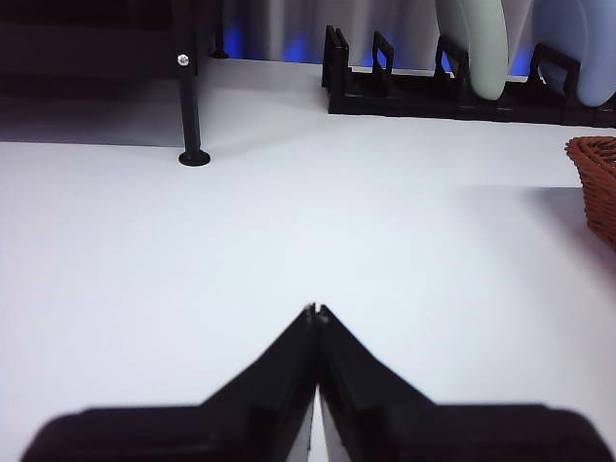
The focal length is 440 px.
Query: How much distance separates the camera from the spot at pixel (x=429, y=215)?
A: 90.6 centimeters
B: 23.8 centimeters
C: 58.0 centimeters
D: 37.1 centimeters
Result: D
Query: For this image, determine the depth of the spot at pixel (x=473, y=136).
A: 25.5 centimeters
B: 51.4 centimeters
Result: B
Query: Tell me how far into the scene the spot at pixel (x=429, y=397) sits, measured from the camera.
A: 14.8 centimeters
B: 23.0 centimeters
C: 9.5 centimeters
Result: B
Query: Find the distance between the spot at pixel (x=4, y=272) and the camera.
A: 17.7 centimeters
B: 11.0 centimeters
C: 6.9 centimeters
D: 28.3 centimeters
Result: D
